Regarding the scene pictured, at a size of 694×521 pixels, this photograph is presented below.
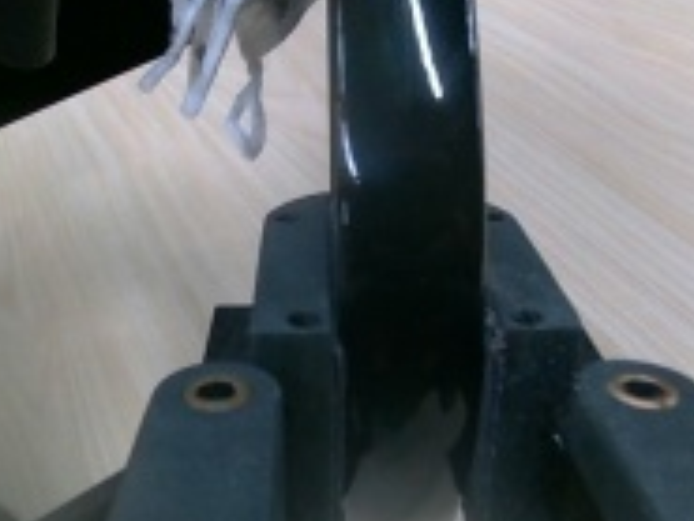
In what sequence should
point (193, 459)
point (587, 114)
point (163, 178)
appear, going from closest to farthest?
point (193, 459) < point (587, 114) < point (163, 178)

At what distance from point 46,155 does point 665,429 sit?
0.453 metres

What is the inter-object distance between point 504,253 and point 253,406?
0.038 meters

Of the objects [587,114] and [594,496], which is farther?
[587,114]

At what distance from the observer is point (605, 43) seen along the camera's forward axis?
17.10 inches

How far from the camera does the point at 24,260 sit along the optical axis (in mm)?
398

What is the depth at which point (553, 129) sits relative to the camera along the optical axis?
0.391m

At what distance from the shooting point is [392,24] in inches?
2.98

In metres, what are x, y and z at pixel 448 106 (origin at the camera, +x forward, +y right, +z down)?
(0.075, 0.009, -0.014)

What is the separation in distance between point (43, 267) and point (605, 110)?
0.282 metres

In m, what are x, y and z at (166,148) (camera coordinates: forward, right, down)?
(0.446, -0.100, -0.063)

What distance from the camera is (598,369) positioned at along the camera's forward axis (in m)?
0.077

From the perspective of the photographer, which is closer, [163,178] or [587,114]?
[587,114]

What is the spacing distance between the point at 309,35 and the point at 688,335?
0.310 metres

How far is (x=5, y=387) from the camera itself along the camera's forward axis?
13.31 inches

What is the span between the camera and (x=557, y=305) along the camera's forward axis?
0.083m

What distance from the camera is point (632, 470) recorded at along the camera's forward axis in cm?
6.4

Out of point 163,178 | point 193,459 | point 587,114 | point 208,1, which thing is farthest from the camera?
point 163,178

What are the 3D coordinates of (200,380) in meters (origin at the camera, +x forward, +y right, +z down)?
(0.073, -0.013, 0.011)

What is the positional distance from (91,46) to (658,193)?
805 mm

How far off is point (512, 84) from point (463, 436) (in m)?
0.366

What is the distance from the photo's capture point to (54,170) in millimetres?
451

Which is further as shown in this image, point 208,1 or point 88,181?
point 88,181
